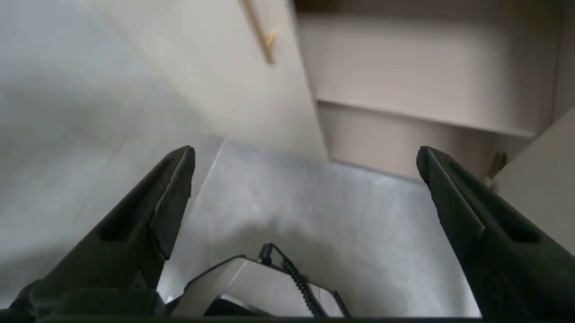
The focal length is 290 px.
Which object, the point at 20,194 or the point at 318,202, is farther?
the point at 318,202

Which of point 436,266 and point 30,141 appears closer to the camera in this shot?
point 30,141

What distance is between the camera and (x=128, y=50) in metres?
0.628

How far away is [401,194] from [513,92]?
16.38 inches

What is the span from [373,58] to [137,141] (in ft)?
1.938

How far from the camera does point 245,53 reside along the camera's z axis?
0.466 m

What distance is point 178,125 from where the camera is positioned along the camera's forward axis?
835 millimetres

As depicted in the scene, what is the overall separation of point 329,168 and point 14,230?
2.535ft

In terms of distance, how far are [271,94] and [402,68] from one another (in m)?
0.274

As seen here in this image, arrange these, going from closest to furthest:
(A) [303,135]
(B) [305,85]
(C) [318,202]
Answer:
(B) [305,85]
(A) [303,135]
(C) [318,202]

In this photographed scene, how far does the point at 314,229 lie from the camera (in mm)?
913

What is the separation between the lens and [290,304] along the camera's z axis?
0.637m

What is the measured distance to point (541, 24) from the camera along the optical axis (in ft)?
1.839

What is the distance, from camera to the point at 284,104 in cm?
57.7

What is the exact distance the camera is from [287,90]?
52.4 centimetres

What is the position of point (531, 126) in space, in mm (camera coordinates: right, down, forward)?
(402, -58, 484)

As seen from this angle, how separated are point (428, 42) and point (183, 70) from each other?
0.513 metres

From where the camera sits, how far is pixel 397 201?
2.833ft

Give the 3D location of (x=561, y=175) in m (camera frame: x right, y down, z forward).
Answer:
(0.350, 0.018, 0.376)

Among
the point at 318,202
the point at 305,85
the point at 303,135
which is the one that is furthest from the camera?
the point at 318,202

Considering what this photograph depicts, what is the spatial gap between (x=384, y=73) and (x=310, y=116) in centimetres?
18.1

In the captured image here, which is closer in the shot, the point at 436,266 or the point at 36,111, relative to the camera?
the point at 36,111

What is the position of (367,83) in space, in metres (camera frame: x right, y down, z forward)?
(0.164, -0.158, 0.602)
